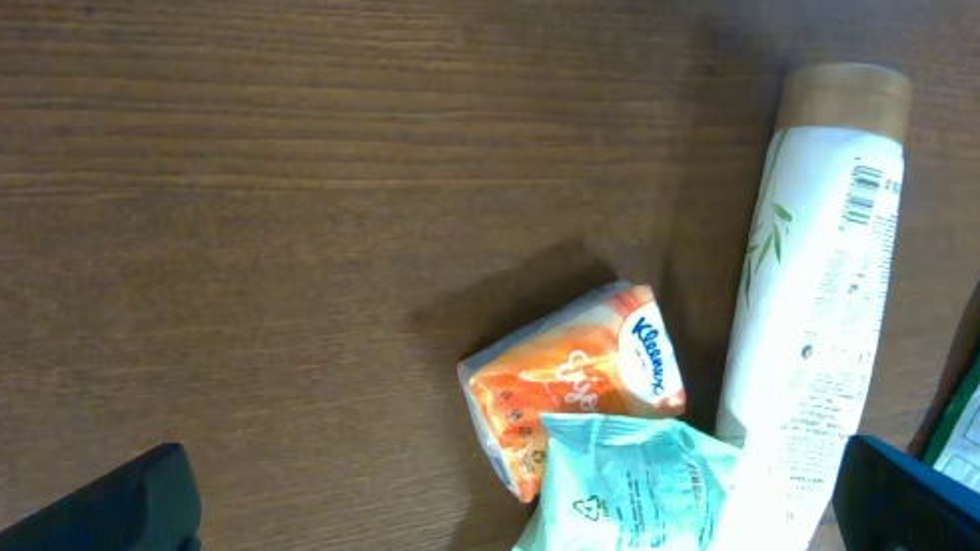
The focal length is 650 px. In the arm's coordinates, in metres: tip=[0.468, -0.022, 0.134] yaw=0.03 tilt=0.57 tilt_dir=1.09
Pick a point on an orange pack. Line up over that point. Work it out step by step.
Orange pack: at (587, 362)
Spot straight below the gripper: (397, 352)
Error right in the image ~ 0.062 m
Error up in the image ~ -0.002 m
Image right, in the arm's axes = (cos(yaw), sin(yaw)) = (cos(0.03), sin(0.03)) = (1.000, 0.030)
Image up, in the arm's axes = (-sin(yaw), cos(yaw)) = (-0.030, 1.000)
Move = error right * image right + error up * image up = 0.062 * (1.000, 0.030) + (-0.002) * (-0.030, 1.000) = (0.062, 0.000) m
New position = tip + move = (0.468, -0.022) + (0.062, 0.000) = (0.530, -0.022) m
Length of the move = sqrt(0.062**2 + 0.000**2) = 0.062 m
Lined up before moving (within 0.02 m)? 0.062 >= 0.02, so no
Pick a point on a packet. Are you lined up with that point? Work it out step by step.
Packet: at (619, 536)
Spot straight below the gripper: (397, 352)
Error right in the image ~ 0.067 m
Error up in the image ~ -0.057 m
Image right, in the arm's axes = (cos(yaw), sin(yaw)) = (cos(0.03), sin(0.03)) = (1.000, 0.030)
Image up, in the arm's axes = (-sin(yaw), cos(yaw)) = (-0.030, 1.000)
Move = error right * image right + error up * image up = 0.067 * (1.000, 0.030) + (-0.057) * (-0.030, 1.000) = (0.069, -0.055) m
New position = tip + move = (0.468, -0.022) + (0.069, -0.055) = (0.537, -0.077) m
Length of the move = sqrt(0.069**2 + (-0.055)**2) = 0.088 m
Lined up (within 0.02 m)? 0.088 >= 0.02, so no
